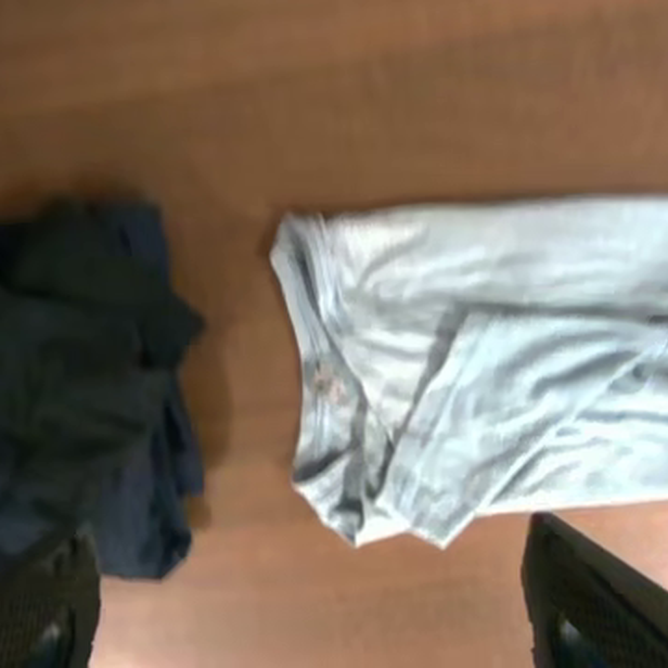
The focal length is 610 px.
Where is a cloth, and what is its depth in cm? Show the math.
Pixel: (583, 351)
Edge pixels: (587, 200), (602, 504)
Span in pixels = √((602 − 587)² + (504 − 200)²) = 304 px
Actual span ≈ 20.6 cm
Distance = focal length × actual span / span in pixels = 610 × 20.6 / 304 = 41.3 cm
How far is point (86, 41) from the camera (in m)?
0.44
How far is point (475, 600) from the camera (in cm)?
41.6
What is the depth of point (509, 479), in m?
0.41
